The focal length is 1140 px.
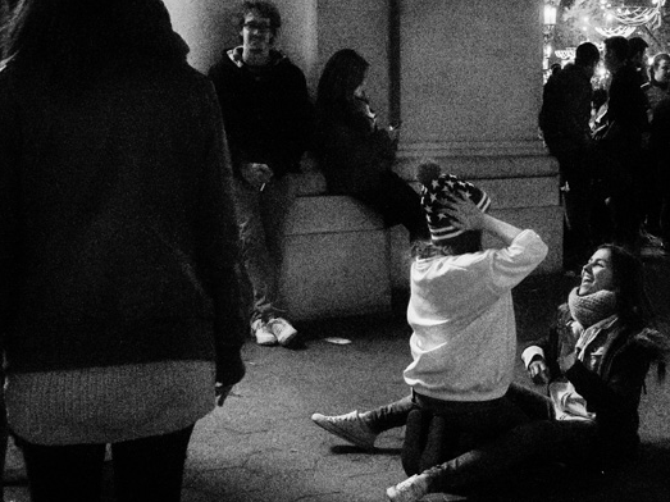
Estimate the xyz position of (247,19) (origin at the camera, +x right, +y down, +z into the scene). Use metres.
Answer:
(-0.56, -1.48, 7.31)

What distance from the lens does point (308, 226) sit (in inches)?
308

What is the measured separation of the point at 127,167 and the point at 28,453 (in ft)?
2.22

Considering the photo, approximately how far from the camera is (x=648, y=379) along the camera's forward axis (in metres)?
6.28

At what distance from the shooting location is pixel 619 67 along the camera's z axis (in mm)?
10446

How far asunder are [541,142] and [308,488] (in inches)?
198

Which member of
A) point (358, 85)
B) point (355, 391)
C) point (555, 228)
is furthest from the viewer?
point (555, 228)

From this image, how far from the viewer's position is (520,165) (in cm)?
884

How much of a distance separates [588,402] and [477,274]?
33.9 inches

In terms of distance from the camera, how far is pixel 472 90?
8658mm

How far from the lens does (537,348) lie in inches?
199

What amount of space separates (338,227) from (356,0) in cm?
166

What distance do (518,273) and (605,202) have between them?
6.25 metres

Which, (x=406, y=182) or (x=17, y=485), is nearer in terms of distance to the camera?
(x=17, y=485)

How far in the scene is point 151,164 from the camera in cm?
253

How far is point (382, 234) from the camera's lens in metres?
8.06

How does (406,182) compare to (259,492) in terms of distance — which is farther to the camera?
(406,182)

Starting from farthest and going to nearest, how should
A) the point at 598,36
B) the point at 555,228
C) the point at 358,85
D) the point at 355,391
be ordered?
1. the point at 598,36
2. the point at 555,228
3. the point at 358,85
4. the point at 355,391

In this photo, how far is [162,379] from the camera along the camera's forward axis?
100 inches

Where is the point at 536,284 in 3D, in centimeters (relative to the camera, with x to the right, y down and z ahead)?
(162, 27, 909)

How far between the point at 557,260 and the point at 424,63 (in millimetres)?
2129

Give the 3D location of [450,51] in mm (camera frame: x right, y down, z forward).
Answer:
(867, -1496, 8516)
